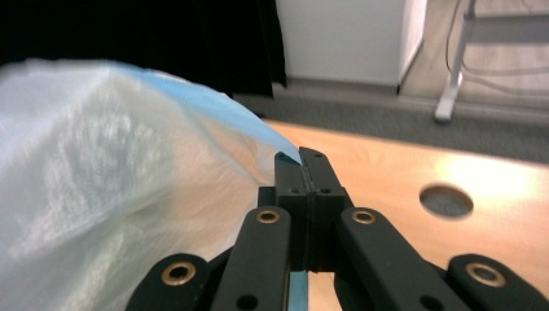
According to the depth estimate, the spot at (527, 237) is 25 centimeters from the camera.
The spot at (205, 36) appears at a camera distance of 136 centimeters.
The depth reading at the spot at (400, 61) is 156 centimeters.
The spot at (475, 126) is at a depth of 133 centimeters.
